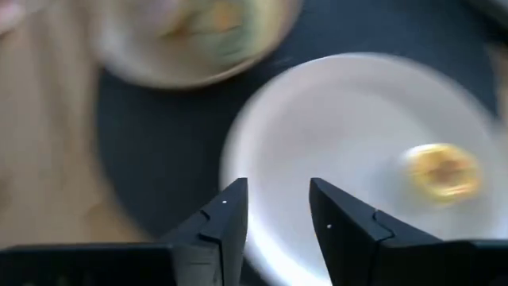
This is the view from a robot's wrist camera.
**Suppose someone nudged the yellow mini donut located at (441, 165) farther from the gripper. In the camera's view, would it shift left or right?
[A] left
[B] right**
[B]

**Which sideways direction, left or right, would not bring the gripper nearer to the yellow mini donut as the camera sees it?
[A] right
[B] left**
[B]

